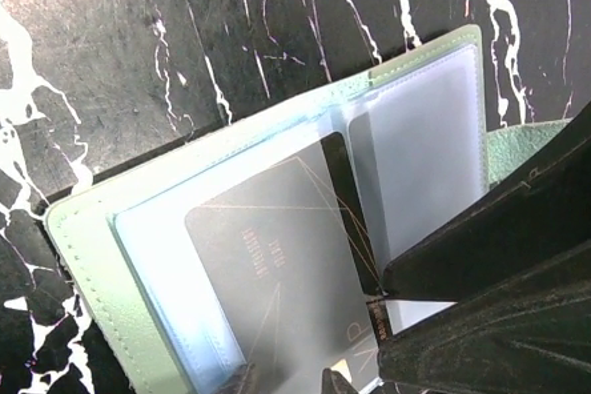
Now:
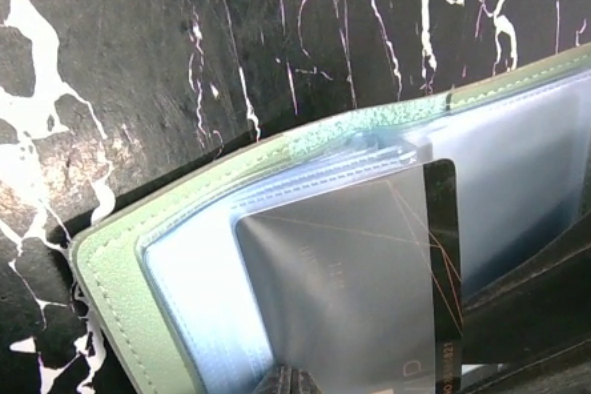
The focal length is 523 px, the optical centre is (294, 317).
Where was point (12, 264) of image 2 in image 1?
[2, 232]
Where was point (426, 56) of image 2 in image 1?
[409, 37]
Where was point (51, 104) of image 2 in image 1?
[28, 95]
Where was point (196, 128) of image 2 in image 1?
[166, 113]
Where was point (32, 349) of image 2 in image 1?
[24, 307]
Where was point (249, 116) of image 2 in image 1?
[219, 100]
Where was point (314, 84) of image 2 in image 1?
[285, 69]
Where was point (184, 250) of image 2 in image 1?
[157, 221]
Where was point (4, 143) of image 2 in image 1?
out of view
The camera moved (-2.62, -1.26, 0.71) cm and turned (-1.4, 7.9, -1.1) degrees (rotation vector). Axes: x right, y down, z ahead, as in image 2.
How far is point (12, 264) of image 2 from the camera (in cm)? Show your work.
Same point in image 1: (2, 232)
Lens distortion: small
Without the rotation = (2, 232) rotated by (1.4, -7.9, 1.1) degrees = (-101, 203)
Shift in x = -101 - 12 = -113 px
Pixels from centre = -101 - 294 = -395 px
Depth = (focal length × move right - pixels from centre × move ahead) / shift = (523 × (-2.62) - (-395) × 0.71) / (-113) = (-1370.26 - (-280.45)) / (-113) = -1089.81 / (-113) = 9.6 cm
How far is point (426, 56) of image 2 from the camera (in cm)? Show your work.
Same point in image 1: (409, 37)
Lens distortion: small
Without the rotation = (409, 37) rotated by (1.4, -7.9, 1.1) degrees = (342, 28)
Shift in x = 342 - 426 = -84 px
Pixels from centre = 342 - 294 = 48 px
Depth = (focal length × move right - pixels from centre × move ahead) / shift = (523 × (-2.62) - 48 × 0.71) / (-84) = (-1370.26 - 34.08) / (-84) = -1404.34 / (-84) = 16.7 cm
